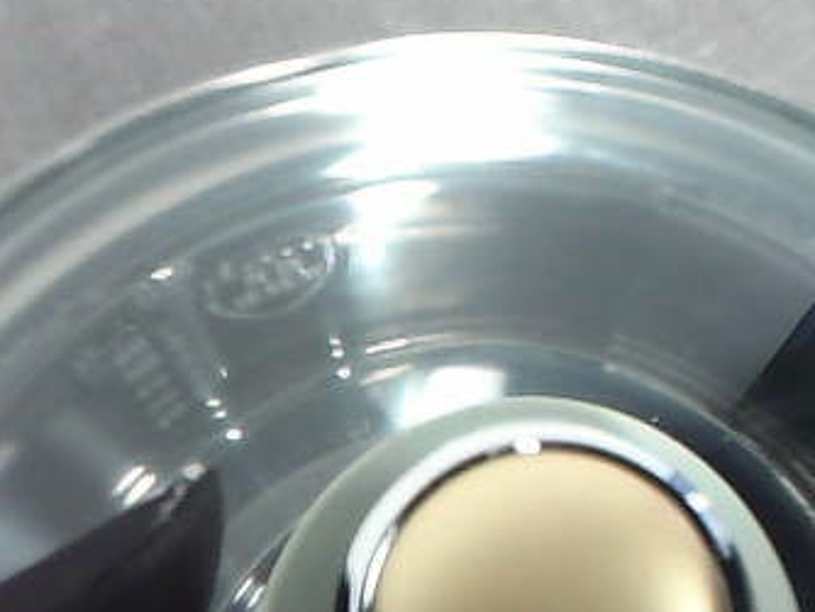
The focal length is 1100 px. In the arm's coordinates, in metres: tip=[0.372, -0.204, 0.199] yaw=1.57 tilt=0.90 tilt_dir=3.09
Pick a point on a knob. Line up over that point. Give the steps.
Knob: at (547, 605)
Spot straight below the gripper: (539, 500)
Offset right in the picture ≈ 0.000 m
Offset up in the picture ≈ -0.014 m
Picture right, in the arm's axes = (cos(yaw), sin(yaw)) = (cos(1.57), sin(1.57)) = (0.001, 1.000)
Picture up, in the arm's axes = (-sin(yaw), cos(yaw)) = (-1.000, 0.001)
Move = offset right × picture right + offset up × picture up = 0.000 × (0.001, 1.000) + (-0.014) × (-1.000, 0.001) = (0.014, 0.000) m
Goal = tip + move = (0.372, -0.204) + (0.014, 0.000) = (0.386, -0.204) m
Length of the move = √(0.014² + 0.000²) = 0.014 m
Lined up before the move (within 0.02 m)? 0.014 < 0.02, so yes
